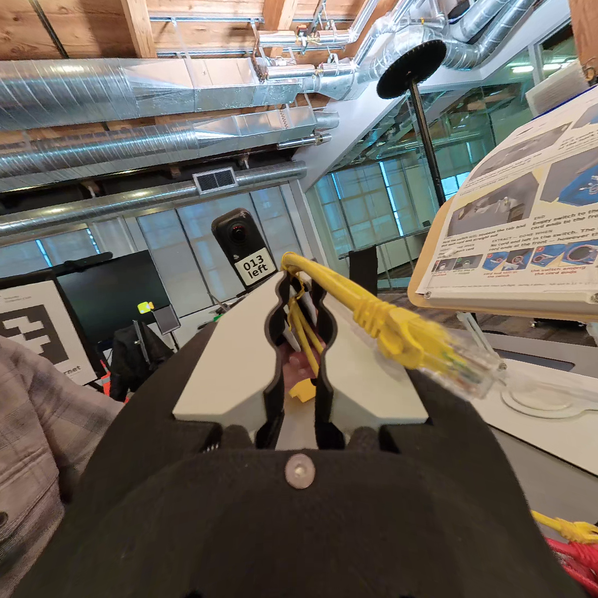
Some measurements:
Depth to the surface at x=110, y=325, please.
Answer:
Approx. 328.7 cm
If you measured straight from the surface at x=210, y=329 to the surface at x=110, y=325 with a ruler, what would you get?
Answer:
Approx. 403.6 cm
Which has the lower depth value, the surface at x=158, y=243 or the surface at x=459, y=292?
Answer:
The surface at x=459, y=292
